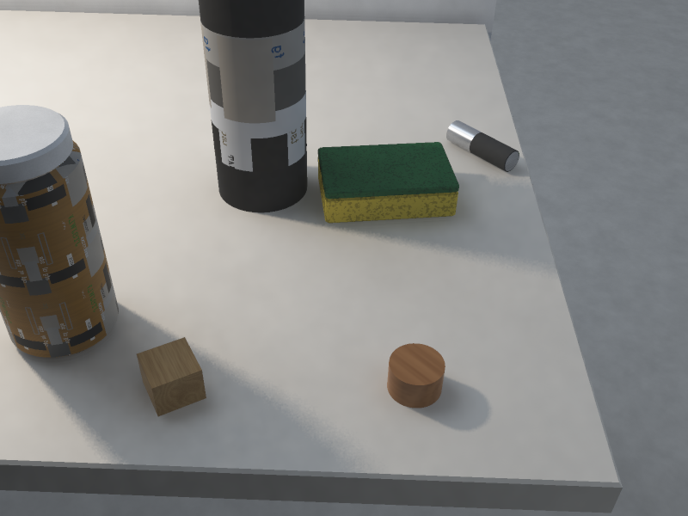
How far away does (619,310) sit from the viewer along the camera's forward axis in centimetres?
169.5

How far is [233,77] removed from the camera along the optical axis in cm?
53.6

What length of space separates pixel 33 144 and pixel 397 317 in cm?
25.8

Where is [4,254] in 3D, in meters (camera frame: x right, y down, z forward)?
(-0.193, -0.002, 0.422)

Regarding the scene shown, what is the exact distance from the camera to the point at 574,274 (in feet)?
5.87

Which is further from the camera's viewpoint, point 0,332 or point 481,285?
point 481,285

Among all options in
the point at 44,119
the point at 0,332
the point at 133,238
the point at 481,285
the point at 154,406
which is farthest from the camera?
the point at 133,238

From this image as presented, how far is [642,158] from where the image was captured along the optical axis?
2.21 meters

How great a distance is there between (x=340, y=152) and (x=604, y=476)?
33.2 cm

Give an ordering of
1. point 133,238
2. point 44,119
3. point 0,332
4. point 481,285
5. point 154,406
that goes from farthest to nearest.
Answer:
point 133,238, point 481,285, point 0,332, point 154,406, point 44,119

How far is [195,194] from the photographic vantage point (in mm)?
629

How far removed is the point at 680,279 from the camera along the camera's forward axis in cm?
178.5

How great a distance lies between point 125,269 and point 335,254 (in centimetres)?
15.8

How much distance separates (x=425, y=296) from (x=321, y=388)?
114 mm

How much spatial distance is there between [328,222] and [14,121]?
0.25 m

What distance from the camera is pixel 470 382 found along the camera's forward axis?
0.47 meters

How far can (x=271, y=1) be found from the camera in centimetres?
50.2

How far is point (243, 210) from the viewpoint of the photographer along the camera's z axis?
2.007ft

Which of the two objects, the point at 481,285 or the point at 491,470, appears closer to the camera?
the point at 491,470

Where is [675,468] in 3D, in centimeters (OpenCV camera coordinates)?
(61.3, 38.9, 137.1)

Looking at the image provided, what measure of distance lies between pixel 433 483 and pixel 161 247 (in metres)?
0.28

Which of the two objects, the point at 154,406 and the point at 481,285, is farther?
the point at 481,285

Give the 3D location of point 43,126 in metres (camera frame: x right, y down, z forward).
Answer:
(-0.169, -0.074, 0.415)
